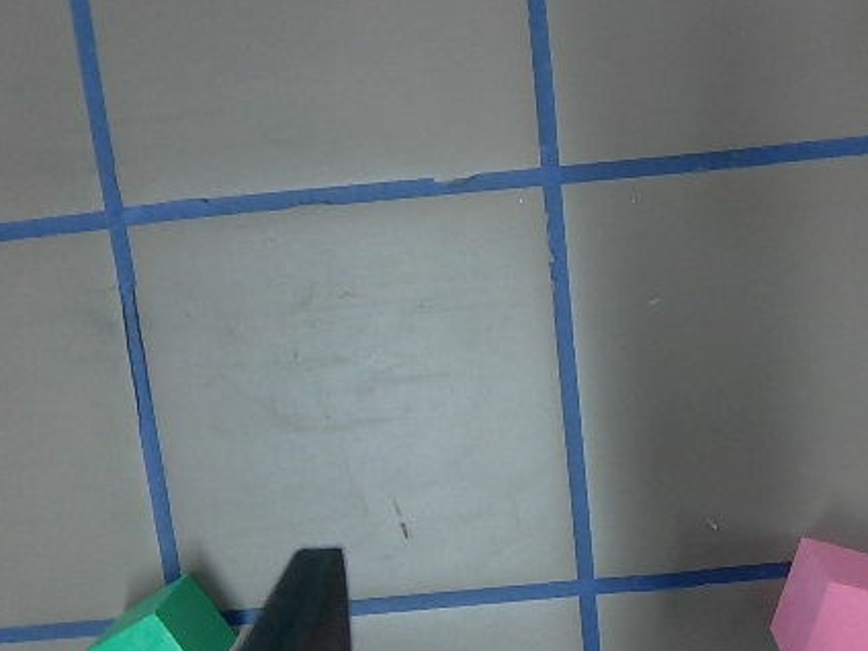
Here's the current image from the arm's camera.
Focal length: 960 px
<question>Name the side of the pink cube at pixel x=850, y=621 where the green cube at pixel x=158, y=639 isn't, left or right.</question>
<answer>Right.</answer>
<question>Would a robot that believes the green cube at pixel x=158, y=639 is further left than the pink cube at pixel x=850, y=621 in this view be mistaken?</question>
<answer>No.</answer>
